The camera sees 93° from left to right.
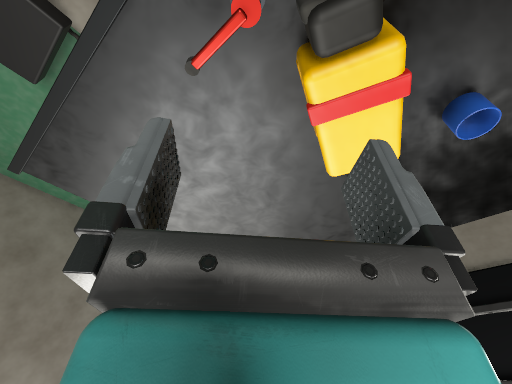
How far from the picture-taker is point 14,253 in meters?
1.611

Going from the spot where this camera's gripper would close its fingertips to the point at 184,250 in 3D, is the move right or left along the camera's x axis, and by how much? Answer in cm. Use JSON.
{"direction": "left", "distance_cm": 2.5}

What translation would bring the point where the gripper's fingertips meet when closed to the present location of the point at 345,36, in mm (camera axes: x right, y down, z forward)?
(101, -169, 161)

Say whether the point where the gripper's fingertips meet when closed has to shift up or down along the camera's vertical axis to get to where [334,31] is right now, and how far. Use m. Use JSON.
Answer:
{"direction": "up", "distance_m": 0.172}

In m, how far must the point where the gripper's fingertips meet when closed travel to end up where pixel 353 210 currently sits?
0.054

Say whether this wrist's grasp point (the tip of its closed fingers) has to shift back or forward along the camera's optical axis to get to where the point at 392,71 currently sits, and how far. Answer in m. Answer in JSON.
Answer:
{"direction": "forward", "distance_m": 0.183}

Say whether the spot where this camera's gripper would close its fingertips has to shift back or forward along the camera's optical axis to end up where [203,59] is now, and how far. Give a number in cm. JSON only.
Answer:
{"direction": "forward", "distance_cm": 19.3}

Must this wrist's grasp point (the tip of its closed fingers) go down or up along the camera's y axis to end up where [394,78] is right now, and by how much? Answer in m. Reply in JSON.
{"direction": "up", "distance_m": 0.131}

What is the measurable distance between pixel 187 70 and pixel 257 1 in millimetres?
123

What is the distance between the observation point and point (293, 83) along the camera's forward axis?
43.7 cm

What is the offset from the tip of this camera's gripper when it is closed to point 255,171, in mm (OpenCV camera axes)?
(-8, -33, 478)

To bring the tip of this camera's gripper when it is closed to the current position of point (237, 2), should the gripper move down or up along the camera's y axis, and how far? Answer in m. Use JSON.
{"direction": "up", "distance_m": 0.201}

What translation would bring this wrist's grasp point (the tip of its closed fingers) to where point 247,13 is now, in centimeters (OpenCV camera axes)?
(-1.7, -19.5, 15.9)

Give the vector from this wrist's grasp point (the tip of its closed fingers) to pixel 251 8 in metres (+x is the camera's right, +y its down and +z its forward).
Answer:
(-0.012, -0.198, 0.155)

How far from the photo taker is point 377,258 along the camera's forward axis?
69mm

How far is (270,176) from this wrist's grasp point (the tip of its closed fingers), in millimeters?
493

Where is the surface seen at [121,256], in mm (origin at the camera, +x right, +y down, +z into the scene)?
(-34, 16, 61)

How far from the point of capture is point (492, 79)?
43.0 centimetres

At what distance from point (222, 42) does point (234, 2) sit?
4.4 cm
